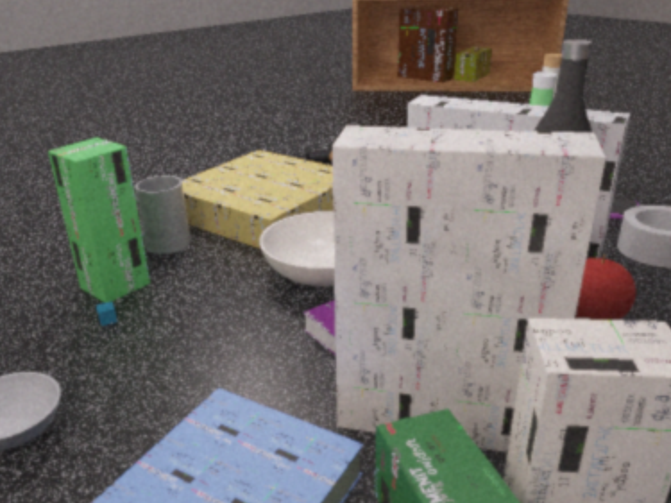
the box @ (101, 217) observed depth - 795 millimeters
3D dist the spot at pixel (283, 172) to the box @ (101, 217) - 395 millimeters
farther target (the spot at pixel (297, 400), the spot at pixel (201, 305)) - The spot at pixel (201, 305)
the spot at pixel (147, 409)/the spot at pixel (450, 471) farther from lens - The spot at pixel (147, 409)
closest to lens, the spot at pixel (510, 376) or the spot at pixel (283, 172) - The spot at pixel (510, 376)
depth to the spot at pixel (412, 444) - 492 millimeters
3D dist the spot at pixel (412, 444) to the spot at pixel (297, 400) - 195 millimeters
